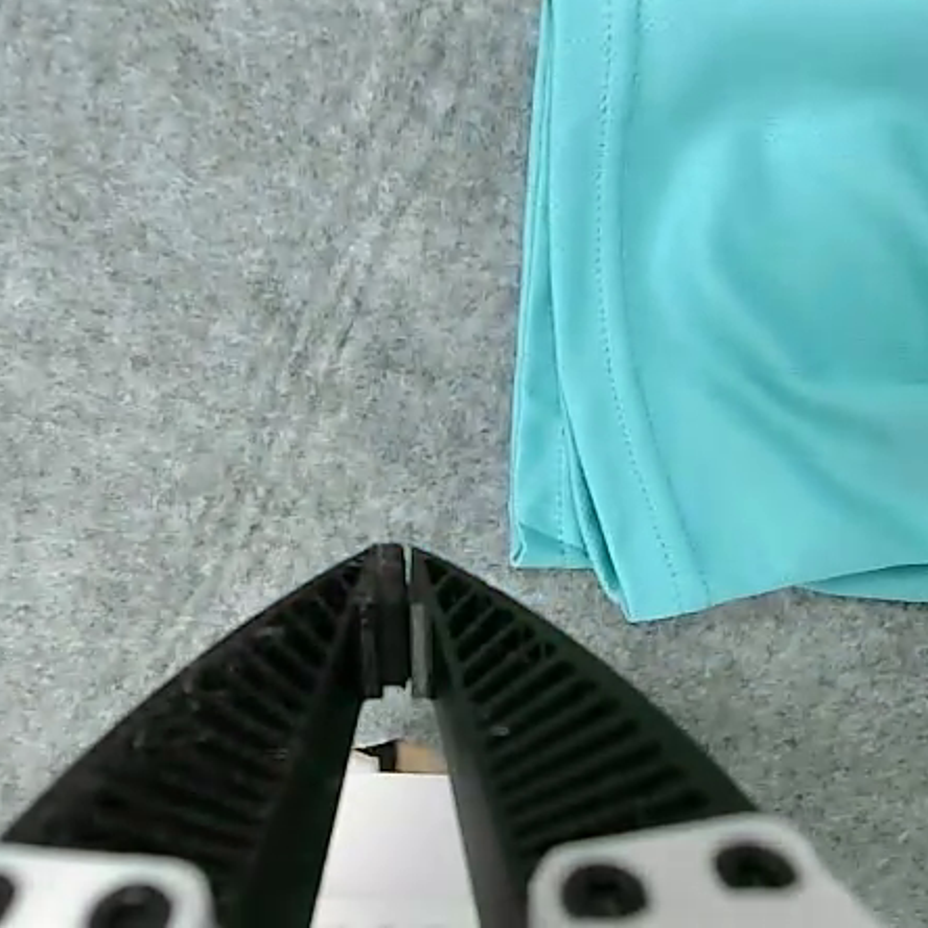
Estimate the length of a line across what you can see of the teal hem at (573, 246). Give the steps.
Physical size ≈ 13.9 cm
Endpoints: (545, 2), (613, 595)
Apparent size = sqrt((613 - 545)^2 + (595 - 2)^2) = 597 px
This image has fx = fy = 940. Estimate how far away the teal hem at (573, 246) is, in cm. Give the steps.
Depth = focal length * physical size / apparent size = 940 * 13.9 / 597 = 21.9 cm
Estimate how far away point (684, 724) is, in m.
0.253
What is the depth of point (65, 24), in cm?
21.7
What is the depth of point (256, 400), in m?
0.236
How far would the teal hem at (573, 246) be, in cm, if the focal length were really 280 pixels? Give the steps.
Depth = focal length * physical size / apparent size = 280 * 13.9 / 597 = 6.5 cm
